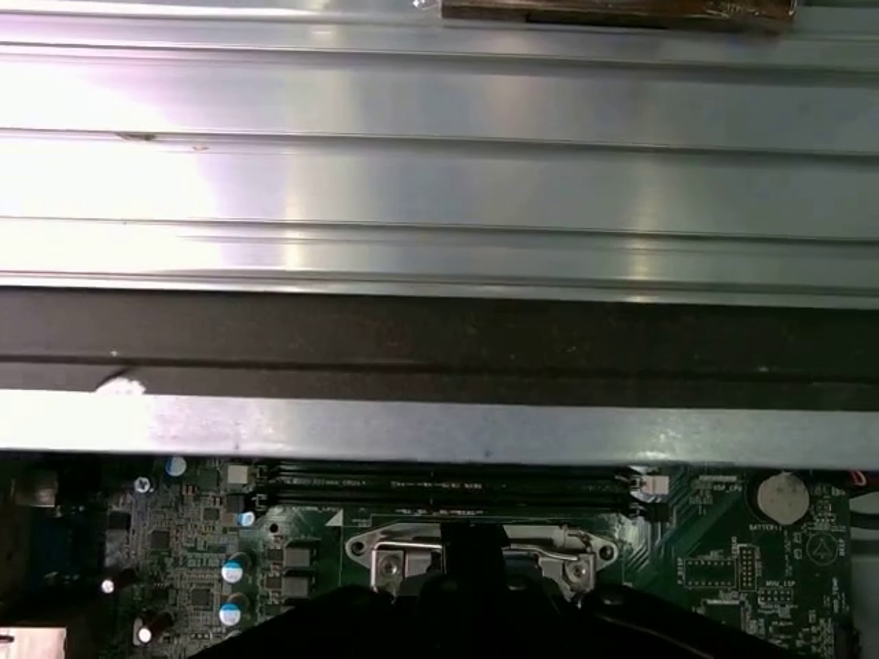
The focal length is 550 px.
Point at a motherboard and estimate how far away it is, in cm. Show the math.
Location: (221, 542)
Opposite edges: (106, 557), (849, 557)
Size in the image = 849 − 106 = 743 px
Actual size ≈ 28.4 cm
Distance from the camera = focal length × actual size / size in the image = 550 × 28.4 / 743 = 21.0 cm
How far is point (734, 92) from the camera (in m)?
0.244
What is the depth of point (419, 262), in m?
0.240
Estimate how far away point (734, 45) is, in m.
0.246
